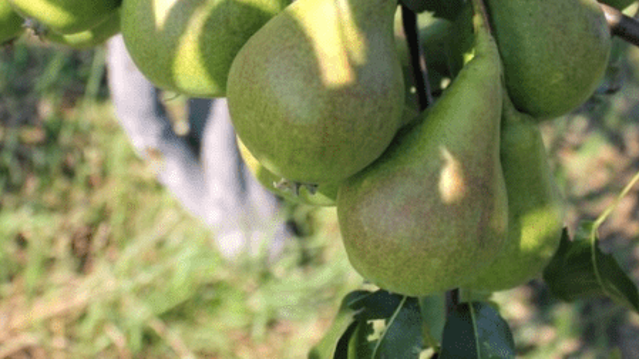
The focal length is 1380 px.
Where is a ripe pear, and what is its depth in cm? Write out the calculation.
Pixel: (433, 188)
Edge pixels: (387, 288), (493, 37)
Span in the image = sqrt((493 - 387)^2 + (288 - 37)^2) = 272 px
Actual span: about 9.9 cm
Distance = focal length * actual span / span in the image = 1380 * 9.9 / 272 = 50.2 cm
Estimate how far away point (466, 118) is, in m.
0.51
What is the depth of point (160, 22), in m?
0.52
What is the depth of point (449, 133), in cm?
50.5
